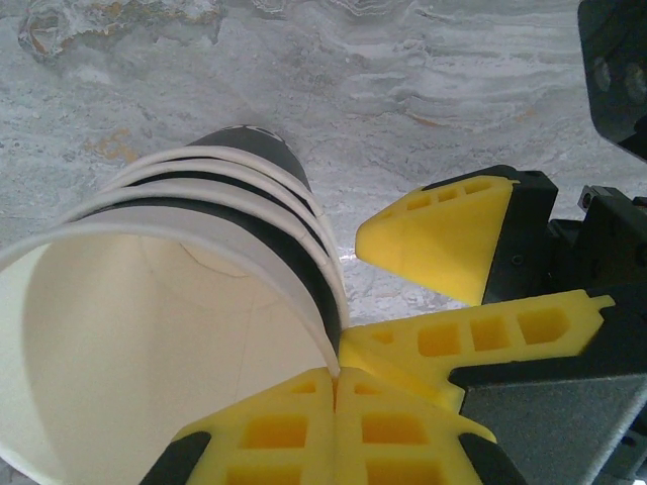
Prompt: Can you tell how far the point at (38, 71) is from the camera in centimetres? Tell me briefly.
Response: Around 21.1cm.

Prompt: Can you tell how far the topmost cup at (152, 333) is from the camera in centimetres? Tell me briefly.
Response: Around 13.3cm.

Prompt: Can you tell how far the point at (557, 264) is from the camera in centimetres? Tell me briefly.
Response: Around 15.4cm.

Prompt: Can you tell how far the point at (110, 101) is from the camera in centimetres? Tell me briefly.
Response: Around 21.9cm.

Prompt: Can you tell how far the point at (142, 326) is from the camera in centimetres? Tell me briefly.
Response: Around 13.1cm.

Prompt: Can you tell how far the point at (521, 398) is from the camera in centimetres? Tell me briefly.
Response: Around 7.8cm.

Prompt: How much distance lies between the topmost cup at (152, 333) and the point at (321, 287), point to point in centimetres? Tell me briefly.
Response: Close to 6.8cm.

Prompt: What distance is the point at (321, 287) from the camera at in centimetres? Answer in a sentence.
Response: The camera is 10.2cm from the point at (321, 287).

